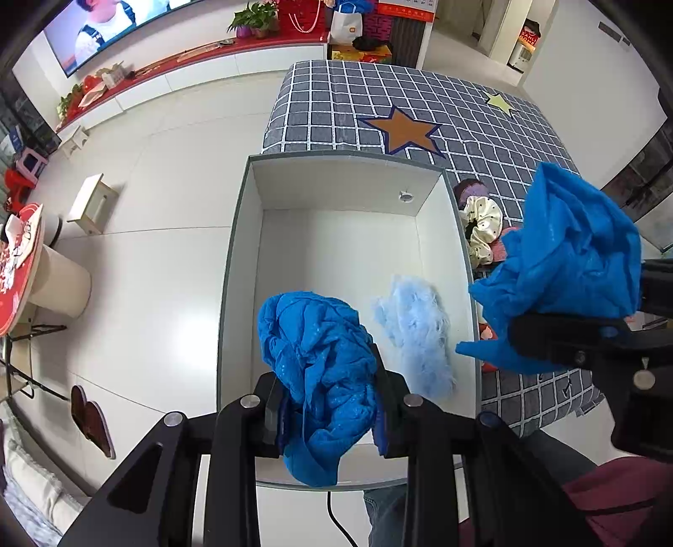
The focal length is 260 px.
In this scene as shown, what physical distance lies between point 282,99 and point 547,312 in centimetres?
52.8

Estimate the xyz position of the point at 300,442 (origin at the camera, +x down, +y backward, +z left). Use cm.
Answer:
(5.3, -7.7, 1.0)

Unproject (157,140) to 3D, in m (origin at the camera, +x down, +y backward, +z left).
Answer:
(-0.887, -1.118, 1.047)

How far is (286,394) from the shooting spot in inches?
3.30

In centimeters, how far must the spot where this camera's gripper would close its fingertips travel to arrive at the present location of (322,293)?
15.6

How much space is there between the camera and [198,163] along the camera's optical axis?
1.039 meters

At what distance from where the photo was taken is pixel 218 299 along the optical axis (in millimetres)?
855

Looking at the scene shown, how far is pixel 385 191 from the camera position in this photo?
0.280 meters

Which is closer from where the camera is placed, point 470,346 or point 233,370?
point 470,346

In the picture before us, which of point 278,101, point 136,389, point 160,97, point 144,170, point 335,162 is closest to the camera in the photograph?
point 335,162

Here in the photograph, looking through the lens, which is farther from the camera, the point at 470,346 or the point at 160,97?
the point at 160,97

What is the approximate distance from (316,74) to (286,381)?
0.601 meters

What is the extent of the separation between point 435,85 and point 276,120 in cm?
40.0

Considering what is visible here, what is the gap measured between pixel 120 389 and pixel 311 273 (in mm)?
1033

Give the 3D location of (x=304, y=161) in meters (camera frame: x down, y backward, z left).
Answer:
(-0.125, -0.235, 0.025)

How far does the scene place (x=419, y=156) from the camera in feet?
1.174

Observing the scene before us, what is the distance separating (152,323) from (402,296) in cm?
95.4

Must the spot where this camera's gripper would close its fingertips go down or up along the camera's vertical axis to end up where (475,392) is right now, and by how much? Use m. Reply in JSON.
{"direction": "down", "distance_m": 0.050}

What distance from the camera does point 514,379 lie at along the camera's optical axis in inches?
10.12

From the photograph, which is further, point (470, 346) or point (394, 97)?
point (394, 97)

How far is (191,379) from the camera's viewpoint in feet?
2.520

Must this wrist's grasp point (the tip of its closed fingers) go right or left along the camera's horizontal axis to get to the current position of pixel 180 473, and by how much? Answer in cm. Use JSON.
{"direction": "left", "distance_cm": 4.0}

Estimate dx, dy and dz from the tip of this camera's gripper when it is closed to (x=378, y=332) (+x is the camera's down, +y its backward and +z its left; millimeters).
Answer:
(14, -143, -52)

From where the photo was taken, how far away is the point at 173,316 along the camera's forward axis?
0.829 metres

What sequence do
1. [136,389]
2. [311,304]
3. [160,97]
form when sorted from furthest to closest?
1. [160,97]
2. [136,389]
3. [311,304]

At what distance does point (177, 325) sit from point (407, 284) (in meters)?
0.866

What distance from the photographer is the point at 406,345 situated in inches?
9.34
